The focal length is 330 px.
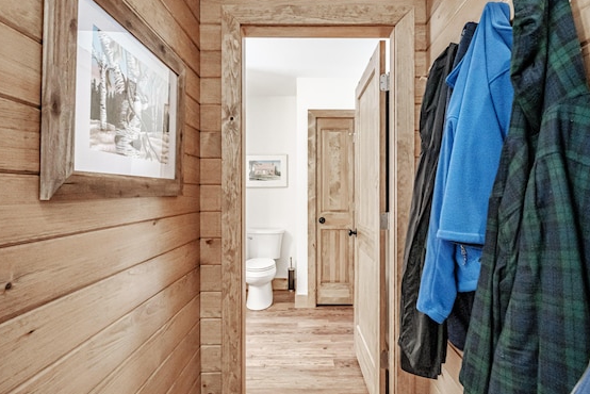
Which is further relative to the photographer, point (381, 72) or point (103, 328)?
point (381, 72)

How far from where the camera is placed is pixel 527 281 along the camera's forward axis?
593 mm

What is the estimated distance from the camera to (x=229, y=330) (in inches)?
60.2

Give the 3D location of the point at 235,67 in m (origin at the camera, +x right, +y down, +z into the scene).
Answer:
(-0.27, -0.60, 1.54)

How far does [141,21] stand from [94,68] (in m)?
0.31

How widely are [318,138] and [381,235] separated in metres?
2.06

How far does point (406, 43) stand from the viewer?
1507 mm

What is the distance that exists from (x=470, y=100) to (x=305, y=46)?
2235mm

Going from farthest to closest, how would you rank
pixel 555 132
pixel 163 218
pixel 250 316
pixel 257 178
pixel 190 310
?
pixel 257 178, pixel 250 316, pixel 190 310, pixel 163 218, pixel 555 132

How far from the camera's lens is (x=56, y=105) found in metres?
0.68

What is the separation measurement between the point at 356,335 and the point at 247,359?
2.71 ft

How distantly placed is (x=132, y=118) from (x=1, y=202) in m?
0.45

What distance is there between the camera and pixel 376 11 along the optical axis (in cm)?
152

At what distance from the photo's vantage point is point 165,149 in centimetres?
119

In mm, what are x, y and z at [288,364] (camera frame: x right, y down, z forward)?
(-47, 1207, 2328)

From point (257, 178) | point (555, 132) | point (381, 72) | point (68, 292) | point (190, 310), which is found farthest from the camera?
point (257, 178)

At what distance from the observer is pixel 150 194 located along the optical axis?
107 cm

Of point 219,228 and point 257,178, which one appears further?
point 257,178

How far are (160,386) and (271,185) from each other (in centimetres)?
294

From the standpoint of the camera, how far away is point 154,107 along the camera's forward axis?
1114 millimetres

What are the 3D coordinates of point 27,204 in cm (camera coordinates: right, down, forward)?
(-50, 2, 64)

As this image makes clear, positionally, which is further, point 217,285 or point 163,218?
point 217,285

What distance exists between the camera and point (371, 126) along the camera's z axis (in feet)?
6.35
